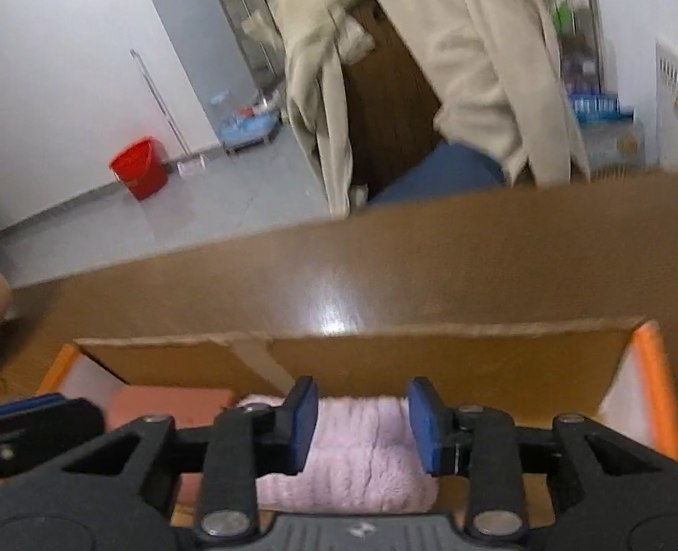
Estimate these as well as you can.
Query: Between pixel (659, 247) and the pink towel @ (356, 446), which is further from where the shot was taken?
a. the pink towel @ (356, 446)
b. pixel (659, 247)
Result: b
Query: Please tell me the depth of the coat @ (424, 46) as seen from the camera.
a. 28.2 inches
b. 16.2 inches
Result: a
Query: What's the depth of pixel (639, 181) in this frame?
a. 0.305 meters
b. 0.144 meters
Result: a
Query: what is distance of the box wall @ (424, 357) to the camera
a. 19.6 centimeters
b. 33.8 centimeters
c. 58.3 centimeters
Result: a
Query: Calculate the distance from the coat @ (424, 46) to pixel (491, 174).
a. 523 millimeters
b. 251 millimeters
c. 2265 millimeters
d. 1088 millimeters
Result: b
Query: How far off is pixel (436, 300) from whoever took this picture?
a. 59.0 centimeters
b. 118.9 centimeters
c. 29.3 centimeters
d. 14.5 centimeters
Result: c
